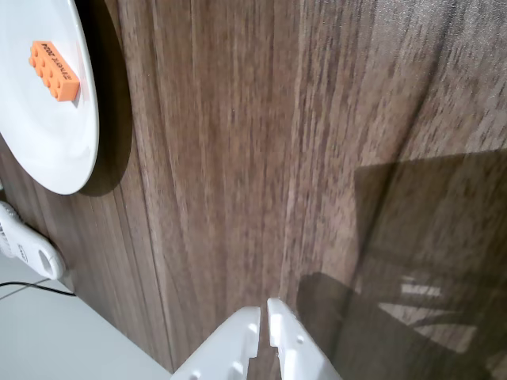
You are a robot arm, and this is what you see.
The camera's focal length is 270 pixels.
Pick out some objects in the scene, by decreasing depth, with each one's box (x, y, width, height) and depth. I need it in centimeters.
1. white plastic device: [0, 202, 65, 77], 38.0 cm
2. white plate: [0, 0, 99, 195], 23.2 cm
3. orange toy brick: [29, 41, 50, 60], 17.1 cm

